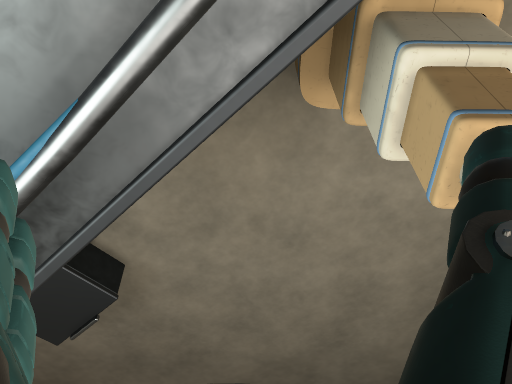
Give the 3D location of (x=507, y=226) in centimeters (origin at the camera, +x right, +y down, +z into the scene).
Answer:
(6.1, 0.8, 11.7)

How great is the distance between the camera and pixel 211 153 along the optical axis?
72.69 inches

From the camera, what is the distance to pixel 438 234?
2130mm

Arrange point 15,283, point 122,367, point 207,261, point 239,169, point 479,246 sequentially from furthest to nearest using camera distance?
point 122,367 → point 207,261 → point 239,169 → point 15,283 → point 479,246

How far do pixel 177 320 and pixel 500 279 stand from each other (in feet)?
8.06

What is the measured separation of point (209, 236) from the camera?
6.894 ft

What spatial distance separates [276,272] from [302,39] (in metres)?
1.59

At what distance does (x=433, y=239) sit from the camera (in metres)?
2.15

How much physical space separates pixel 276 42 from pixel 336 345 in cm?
213.1

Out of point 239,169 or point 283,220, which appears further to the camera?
point 283,220

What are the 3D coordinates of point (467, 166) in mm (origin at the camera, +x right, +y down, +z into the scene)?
(72, -9, 165)

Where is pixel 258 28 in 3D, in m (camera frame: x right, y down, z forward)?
(0.004, -0.267, 0.787)

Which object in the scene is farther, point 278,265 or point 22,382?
point 278,265

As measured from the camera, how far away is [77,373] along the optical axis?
269.0 cm

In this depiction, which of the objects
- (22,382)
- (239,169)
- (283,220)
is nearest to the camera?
(22,382)

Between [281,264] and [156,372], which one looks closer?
[281,264]

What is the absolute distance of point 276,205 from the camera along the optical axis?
200.8 cm

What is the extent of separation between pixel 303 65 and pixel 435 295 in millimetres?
1489

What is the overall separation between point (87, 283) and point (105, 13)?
4.712 ft

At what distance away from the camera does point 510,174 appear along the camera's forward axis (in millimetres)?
144

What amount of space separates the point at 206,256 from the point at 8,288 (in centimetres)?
205.2

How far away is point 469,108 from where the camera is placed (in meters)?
0.78

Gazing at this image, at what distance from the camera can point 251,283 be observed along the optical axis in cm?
228.8
